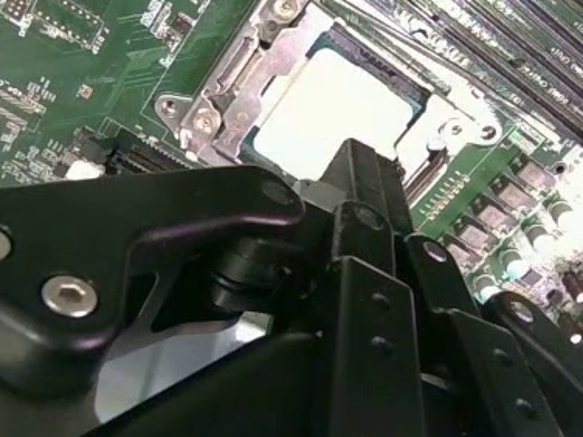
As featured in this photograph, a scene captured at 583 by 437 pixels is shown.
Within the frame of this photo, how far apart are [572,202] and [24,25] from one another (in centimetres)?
20.1

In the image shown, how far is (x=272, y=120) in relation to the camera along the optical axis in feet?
0.669

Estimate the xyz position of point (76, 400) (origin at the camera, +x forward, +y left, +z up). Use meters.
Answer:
(0.075, 0.026, -0.022)

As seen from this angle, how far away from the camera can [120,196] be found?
9.5 centimetres

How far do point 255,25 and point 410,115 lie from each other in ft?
0.189

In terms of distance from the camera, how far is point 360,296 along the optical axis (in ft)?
0.308

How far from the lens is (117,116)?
8.38 inches

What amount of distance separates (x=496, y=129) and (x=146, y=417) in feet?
0.574

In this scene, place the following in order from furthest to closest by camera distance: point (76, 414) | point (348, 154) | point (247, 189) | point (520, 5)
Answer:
1. point (520, 5)
2. point (348, 154)
3. point (247, 189)
4. point (76, 414)

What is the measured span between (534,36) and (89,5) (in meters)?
0.142

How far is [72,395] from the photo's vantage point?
0.075 metres

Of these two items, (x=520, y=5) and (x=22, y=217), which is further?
(x=520, y=5)

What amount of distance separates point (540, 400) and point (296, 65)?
0.443ft

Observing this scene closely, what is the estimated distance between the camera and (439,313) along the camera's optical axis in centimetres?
10.7

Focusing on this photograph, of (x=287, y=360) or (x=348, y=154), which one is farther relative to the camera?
(x=348, y=154)

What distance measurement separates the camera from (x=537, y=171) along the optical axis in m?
0.213

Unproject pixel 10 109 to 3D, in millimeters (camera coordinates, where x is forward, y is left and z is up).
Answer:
(212, 96, 37)

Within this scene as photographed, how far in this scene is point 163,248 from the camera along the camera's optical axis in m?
0.094

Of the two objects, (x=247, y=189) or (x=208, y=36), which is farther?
(x=208, y=36)

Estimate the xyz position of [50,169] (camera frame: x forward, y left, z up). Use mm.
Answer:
(224, 87, 18)

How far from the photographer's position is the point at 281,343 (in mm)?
89

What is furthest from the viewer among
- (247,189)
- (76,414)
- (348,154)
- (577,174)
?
(577,174)

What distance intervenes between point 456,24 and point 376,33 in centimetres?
2.6
